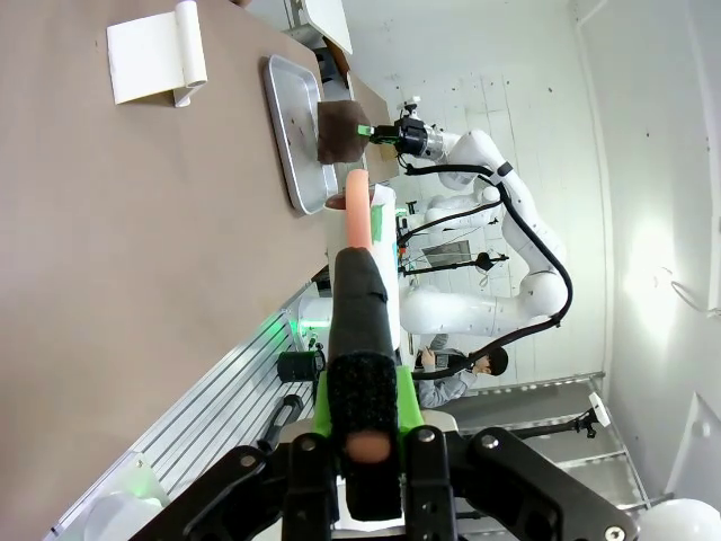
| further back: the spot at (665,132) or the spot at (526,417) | the spot at (526,417) |
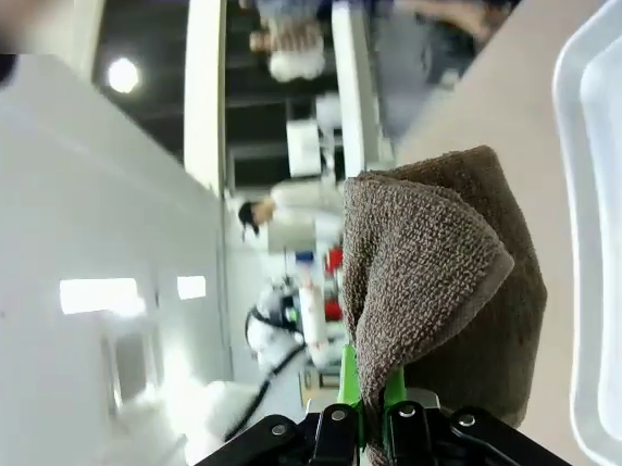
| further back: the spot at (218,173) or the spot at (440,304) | the spot at (218,173) |
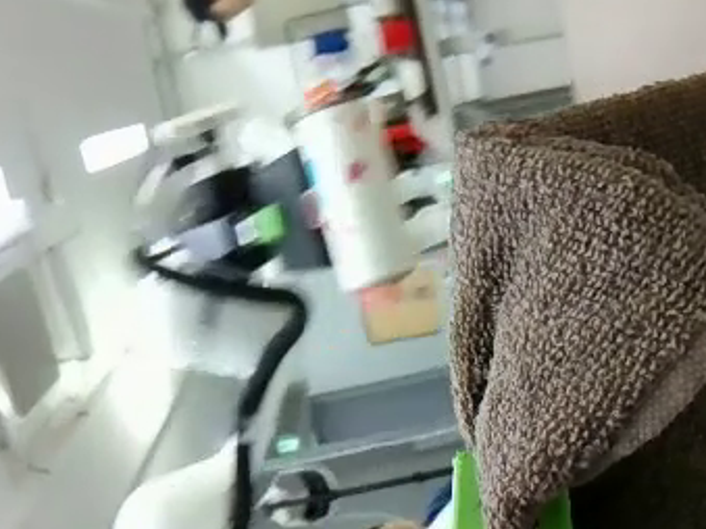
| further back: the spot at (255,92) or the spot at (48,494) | the spot at (255,92) |
